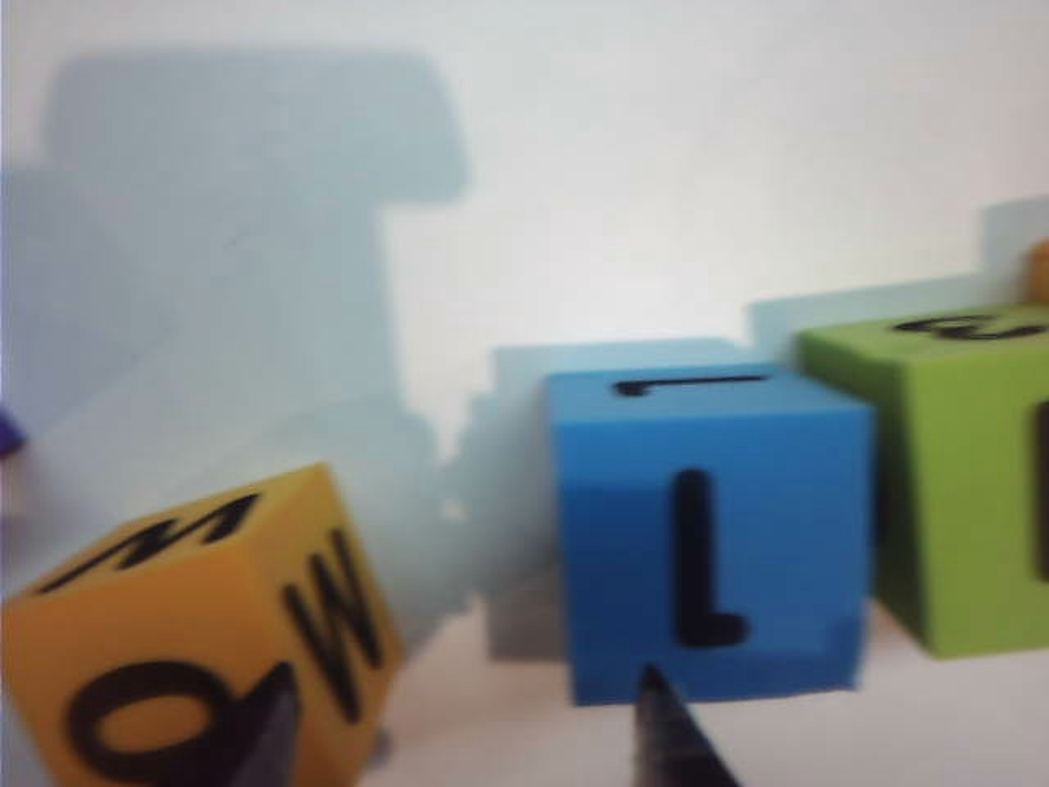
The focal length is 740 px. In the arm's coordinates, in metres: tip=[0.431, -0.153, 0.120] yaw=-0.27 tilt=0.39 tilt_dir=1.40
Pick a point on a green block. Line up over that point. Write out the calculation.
Green block: pixel (956, 384)
Where the gripper would land: (512, 520)
Gap right in the image ≈ 0.071 m
Gap up in the image ≈ 0.039 m
Image right, in the arm's axes = (cos(yaw), sin(yaw)) = (cos(-0.27), sin(-0.27)) = (0.964, -0.267)
Image up, in the arm's axes = (-sin(yaw), cos(yaw)) = (0.267, 0.964)
Move = gap right × image right + gap up × image up = 0.071 × (0.964, -0.267) + 0.039 × (0.267, 0.964) = (0.079, 0.019) m
New position = tip + move = (0.431, -0.153) + (0.079, 0.019) = (0.510, -0.134) m
Distance to move = √(0.079² + 0.019²) = 0.081 m
Already lined up (within 0.02 m)? 0.081 ≥ 0.02, so no
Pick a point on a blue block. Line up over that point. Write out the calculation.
Blue block: pixel (715, 482)
Where the gripper would land: (512, 520)
Gap right in the image ≈ 0.035 m
Gap up in the image ≈ 0.022 m
Image right, in the arm's axes = (cos(yaw), sin(yaw)) = (cos(-0.27), sin(-0.27)) = (0.964, -0.267)
Image up, in the arm's axes = (-sin(yaw), cos(yaw)) = (0.267, 0.964)
Move = gap right × image right + gap up × image up = 0.035 × (0.964, -0.267) + 0.022 × (0.267, 0.964) = (0.040, 0.012) m
New position = tip + move = (0.431, -0.153) + (0.040, 0.012) = (0.471, -0.141) m
Distance to move = √(0.040² + 0.012²) = 0.042 m
Already lined up (within 0.02 m)? 0.042 ≥ 0.02, so no
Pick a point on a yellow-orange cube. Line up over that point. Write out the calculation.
Yellow-orange cube: pixel (154, 627)
Where the gripper would land: (512, 520)
Gap right in the image ≈ -0.056 m
Gap up in the image ≈ -0.006 m
Image right, in the arm's axes = (cos(yaw), sin(yaw)) = (cos(-0.27), sin(-0.27)) = (0.964, -0.267)
Image up, in the arm's axes = (-sin(yaw), cos(yaw)) = (0.267, 0.964)
Move = gap right × image right + gap up × image up = -0.056 × (0.964, -0.267) + (-0.006) × (0.267, 0.964) = (-0.056, 0.009) m
New position = tip + move = (0.431, -0.153) + (-0.056, 0.009) = (0.375, -0.144) m
Distance to move = √((-0.056)² + 0.009²) = 0.057 m
Already lined up (within 0.02 m)? 0.057 ≥ 0.02, so no
